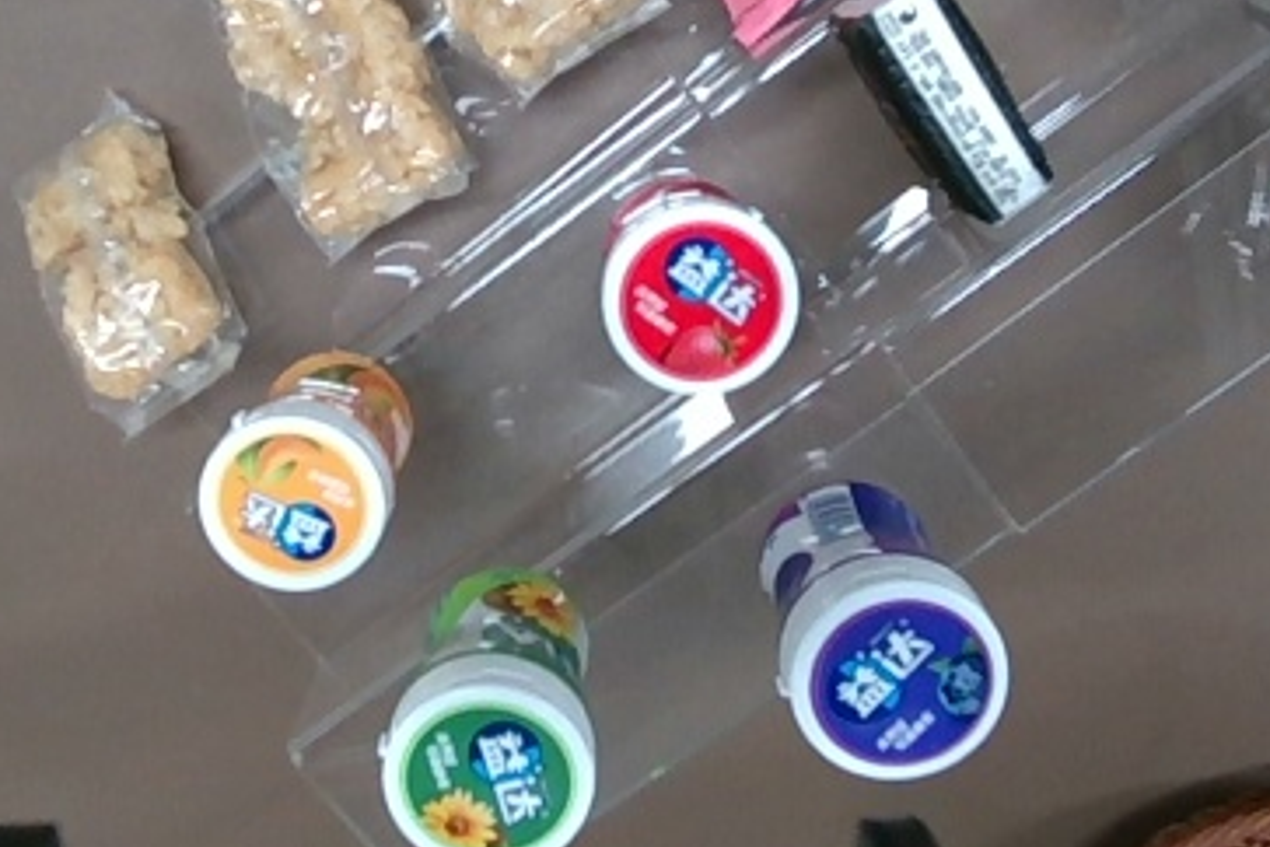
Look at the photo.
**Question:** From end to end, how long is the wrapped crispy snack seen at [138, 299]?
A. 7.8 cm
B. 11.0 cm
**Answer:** B. 11.0 cm

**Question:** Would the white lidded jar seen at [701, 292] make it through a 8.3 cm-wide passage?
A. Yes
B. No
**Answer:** A. Yes

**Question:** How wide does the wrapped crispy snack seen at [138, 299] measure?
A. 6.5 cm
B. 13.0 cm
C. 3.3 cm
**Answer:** A. 6.5 cm

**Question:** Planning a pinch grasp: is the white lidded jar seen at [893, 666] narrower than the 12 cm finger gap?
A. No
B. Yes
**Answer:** B. Yes

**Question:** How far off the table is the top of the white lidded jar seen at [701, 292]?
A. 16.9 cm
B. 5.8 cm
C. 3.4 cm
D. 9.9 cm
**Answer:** A. 16.9 cm

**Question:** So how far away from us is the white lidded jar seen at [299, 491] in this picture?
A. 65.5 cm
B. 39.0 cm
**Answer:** B. 39.0 cm

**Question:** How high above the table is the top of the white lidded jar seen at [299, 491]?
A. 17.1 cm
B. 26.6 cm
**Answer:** A. 17.1 cm

